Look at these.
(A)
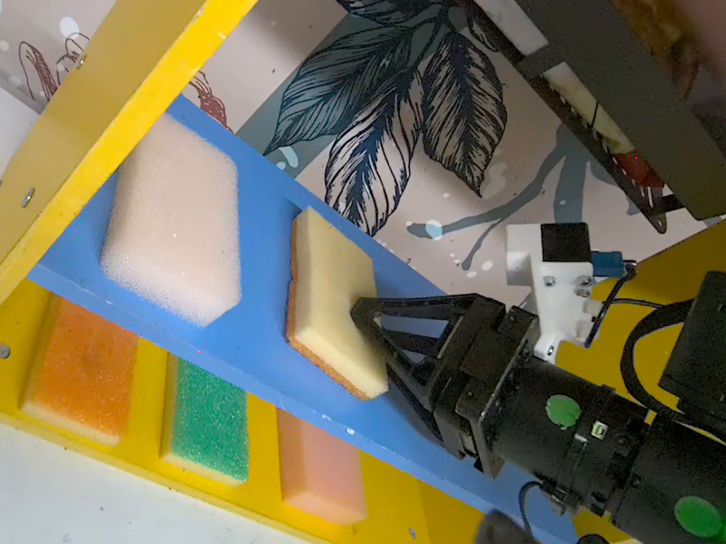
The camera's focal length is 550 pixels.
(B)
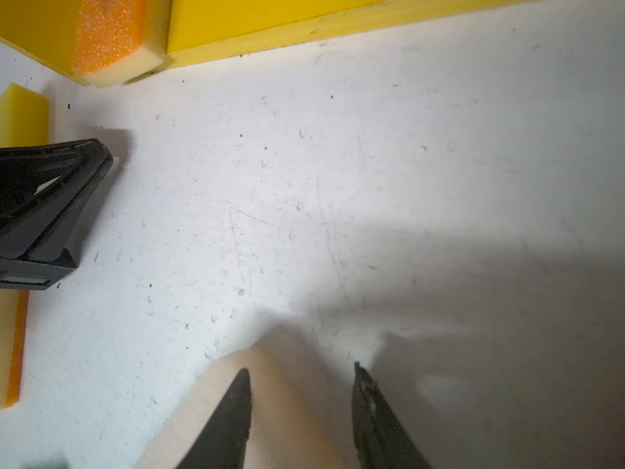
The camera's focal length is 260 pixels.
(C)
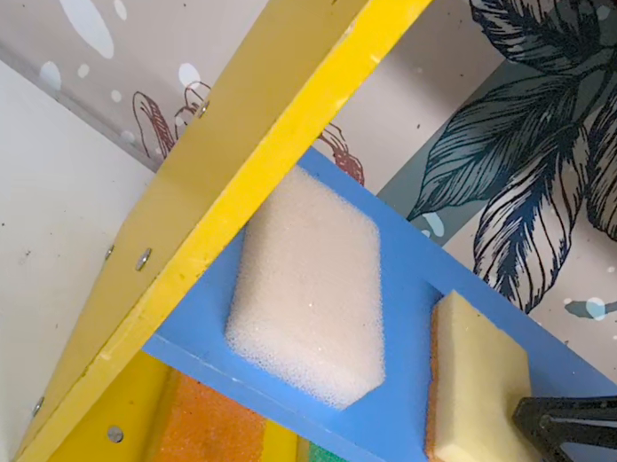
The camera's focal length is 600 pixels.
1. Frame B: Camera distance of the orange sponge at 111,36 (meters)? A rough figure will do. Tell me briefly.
About 0.16 metres.
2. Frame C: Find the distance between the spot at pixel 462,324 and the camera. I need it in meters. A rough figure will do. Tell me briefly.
The camera is 0.36 metres from the spot at pixel 462,324.
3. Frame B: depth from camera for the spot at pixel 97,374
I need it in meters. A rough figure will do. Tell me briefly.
Looks like 0.17 metres.
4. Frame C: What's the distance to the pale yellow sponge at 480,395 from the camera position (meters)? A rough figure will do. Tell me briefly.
It's 0.32 metres away.
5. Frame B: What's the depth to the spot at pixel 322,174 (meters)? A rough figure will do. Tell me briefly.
0.12 metres, roughly.
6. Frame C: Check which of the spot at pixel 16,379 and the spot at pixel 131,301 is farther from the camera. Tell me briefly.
The farther one is the spot at pixel 16,379.
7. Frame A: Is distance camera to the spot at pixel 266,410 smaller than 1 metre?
Yep.
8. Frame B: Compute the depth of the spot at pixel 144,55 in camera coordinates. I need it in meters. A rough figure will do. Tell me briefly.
0.16 metres.
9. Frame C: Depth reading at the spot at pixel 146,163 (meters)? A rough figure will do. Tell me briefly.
I'd estimate 0.57 metres.
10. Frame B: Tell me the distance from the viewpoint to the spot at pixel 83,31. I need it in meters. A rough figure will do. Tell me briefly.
Looks like 0.18 metres.
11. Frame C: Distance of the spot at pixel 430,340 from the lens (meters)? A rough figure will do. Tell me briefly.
Somewhere near 0.36 metres.
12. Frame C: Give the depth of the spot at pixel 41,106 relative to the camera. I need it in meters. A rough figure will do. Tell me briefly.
0.49 metres.
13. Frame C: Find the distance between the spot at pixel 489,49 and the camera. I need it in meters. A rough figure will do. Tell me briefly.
I'd say 0.50 metres.
